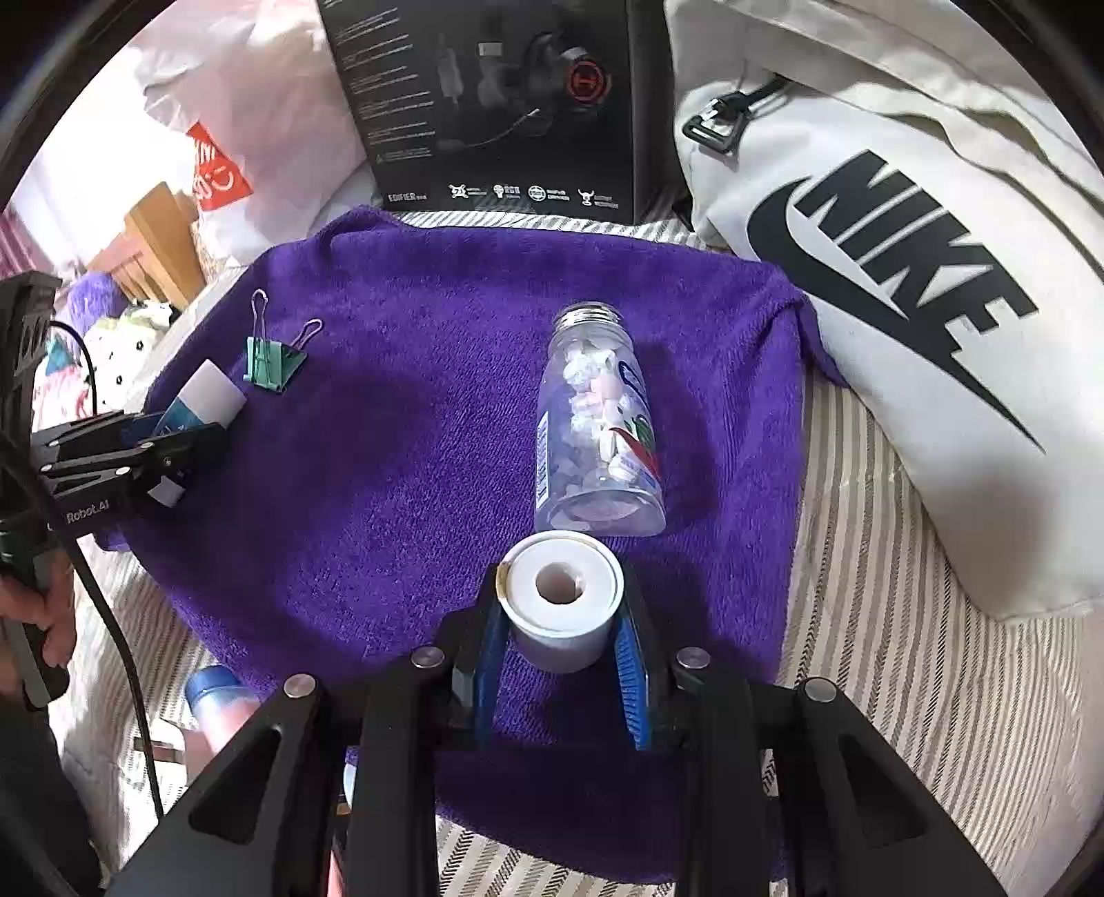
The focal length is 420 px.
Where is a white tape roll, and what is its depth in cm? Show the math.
Location: (561, 584)
Edges: (497, 579), (611, 619)
Size in pixels = sqrt((611 - 497)**2 + (619 - 579)**2) = 121 px
Physical size ~ 2.9 cm
Distance = focal length * physical size / size in pixels = 420 * 2.9 / 121 = 10.1 cm
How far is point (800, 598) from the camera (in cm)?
12.2
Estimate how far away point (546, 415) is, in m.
0.134
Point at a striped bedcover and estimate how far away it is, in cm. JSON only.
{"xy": [906, 618], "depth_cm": 11.0}
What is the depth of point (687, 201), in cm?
23.7
